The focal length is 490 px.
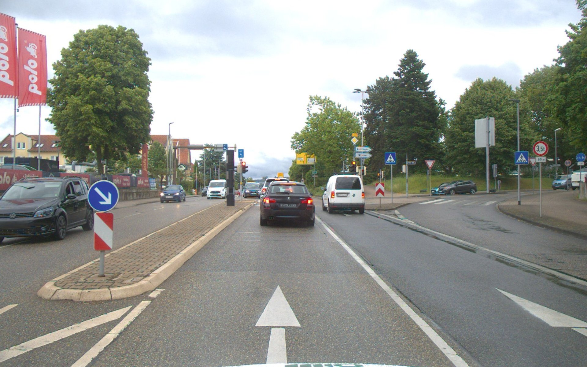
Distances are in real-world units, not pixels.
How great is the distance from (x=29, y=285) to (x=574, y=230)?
14871 mm

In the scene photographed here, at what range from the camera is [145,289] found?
6514 mm

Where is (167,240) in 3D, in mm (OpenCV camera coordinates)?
(-2944, 1293, 11109)

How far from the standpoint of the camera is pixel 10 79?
23.0m

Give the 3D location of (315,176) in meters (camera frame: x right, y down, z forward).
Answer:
(2.61, -0.62, 76.56)

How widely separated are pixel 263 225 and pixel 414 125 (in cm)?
6227

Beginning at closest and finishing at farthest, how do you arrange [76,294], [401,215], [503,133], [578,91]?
[76,294], [401,215], [578,91], [503,133]

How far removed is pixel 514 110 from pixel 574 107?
3290 centimetres

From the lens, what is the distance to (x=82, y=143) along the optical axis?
174ft

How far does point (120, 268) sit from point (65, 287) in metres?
0.90

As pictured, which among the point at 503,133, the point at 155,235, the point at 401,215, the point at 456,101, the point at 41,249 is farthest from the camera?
the point at 456,101

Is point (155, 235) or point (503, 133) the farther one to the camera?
point (503, 133)

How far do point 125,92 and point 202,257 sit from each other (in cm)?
4492

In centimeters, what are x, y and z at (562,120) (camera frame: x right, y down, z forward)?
(2074, -446, 3881)

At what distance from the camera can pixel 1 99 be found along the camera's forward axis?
22.8 m

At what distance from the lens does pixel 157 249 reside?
9.63 m

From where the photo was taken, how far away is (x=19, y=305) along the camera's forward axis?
5973mm

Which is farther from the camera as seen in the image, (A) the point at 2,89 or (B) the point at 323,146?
(B) the point at 323,146

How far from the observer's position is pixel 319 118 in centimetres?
7012

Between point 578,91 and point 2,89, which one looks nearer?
point 2,89

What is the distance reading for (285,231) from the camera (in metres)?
15.0

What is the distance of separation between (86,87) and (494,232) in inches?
1742

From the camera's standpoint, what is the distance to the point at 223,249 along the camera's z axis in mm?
10668
